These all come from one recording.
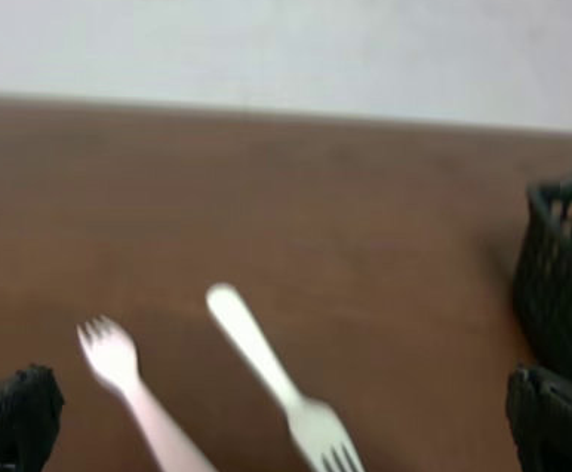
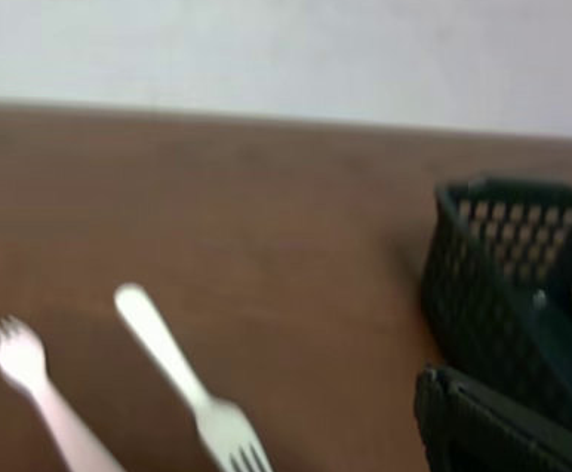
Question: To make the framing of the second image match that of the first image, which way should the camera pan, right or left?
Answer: Left

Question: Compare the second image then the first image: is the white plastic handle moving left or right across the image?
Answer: Right

